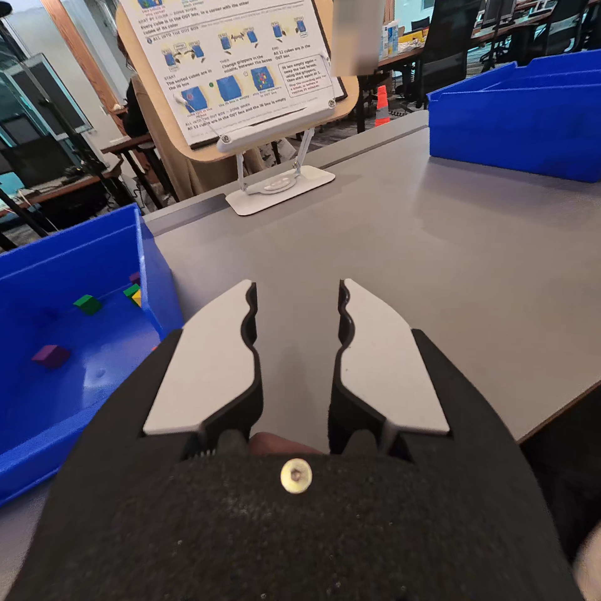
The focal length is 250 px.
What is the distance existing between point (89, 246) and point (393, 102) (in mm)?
5162

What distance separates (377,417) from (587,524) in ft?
1.015

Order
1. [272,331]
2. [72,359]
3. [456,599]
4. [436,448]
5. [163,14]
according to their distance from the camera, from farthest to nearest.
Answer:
[163,14] → [72,359] → [272,331] → [436,448] → [456,599]

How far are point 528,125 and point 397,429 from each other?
0.482m

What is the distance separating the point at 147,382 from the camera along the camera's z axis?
0.072 m

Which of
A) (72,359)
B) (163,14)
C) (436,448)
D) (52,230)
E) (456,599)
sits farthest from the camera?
(52,230)

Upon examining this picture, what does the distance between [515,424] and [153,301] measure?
25.4 centimetres

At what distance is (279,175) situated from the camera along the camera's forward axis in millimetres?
625

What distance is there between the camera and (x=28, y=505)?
0.187 metres

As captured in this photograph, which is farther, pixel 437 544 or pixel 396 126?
pixel 396 126

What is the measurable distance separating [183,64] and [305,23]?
0.213 m

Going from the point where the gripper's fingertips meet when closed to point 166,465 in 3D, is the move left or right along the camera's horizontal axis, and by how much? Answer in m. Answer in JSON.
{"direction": "left", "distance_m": 0.027}

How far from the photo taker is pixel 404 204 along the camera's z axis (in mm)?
390

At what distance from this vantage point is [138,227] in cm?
28.0

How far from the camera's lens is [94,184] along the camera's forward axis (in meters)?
2.021

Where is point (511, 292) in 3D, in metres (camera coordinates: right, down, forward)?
(0.192, -0.008, 0.229)

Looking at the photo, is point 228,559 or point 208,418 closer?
point 228,559

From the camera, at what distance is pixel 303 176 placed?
0.582m

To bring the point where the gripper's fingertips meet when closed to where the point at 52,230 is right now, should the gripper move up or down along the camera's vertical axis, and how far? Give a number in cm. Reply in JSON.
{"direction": "up", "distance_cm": 57.6}

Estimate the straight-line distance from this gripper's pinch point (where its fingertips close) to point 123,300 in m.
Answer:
0.341

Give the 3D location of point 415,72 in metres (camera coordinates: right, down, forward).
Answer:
(1.106, -2.193, 2.424)

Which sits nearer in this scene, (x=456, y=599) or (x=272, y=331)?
(x=456, y=599)

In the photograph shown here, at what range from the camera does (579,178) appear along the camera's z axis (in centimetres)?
32.6

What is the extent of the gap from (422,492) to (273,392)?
0.174 meters

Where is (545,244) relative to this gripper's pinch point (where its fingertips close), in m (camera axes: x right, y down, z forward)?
(0.256, -0.049, 0.119)

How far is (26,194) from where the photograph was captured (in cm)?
181.0

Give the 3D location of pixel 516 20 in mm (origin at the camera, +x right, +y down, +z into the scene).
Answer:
(2286, -2962, 2667)
